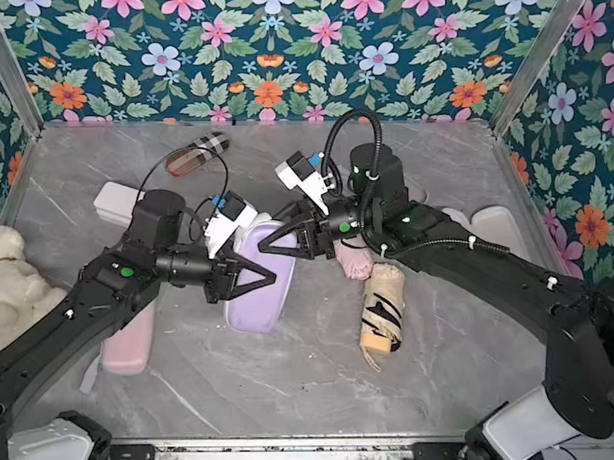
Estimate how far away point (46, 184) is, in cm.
111.4
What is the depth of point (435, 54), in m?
1.11
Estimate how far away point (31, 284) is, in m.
0.81
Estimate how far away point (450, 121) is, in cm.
127.0
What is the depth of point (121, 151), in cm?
118.3
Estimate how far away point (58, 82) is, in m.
1.17
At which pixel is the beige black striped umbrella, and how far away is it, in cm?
(386, 284), 91.2 cm
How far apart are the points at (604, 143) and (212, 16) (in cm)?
81.0
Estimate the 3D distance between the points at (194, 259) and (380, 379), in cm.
42.5
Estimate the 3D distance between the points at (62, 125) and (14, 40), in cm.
24.5
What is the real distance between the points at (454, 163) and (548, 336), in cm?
74.7
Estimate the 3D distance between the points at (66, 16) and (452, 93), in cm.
91.7
